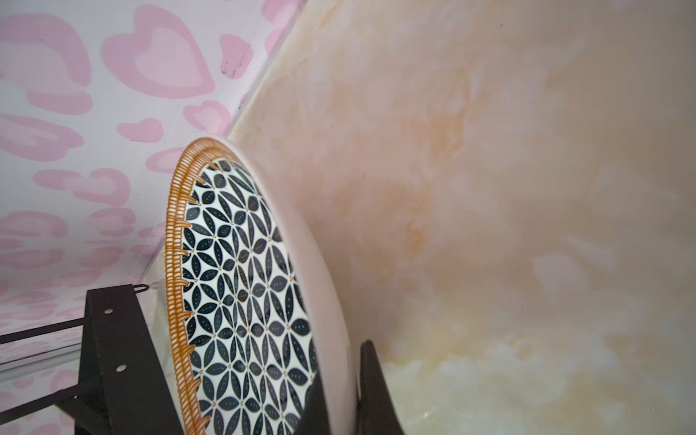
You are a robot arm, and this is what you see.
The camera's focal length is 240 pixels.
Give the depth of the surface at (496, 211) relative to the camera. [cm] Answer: approx. 10.2cm
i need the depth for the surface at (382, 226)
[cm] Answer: approx. 13.5cm
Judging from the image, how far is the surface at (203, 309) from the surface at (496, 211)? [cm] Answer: approx. 20.9cm
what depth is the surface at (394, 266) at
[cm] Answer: approx. 13.0cm
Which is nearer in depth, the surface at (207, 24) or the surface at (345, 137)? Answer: the surface at (345, 137)
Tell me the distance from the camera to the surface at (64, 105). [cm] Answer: approx. 19.8cm
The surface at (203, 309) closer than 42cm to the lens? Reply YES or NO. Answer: YES
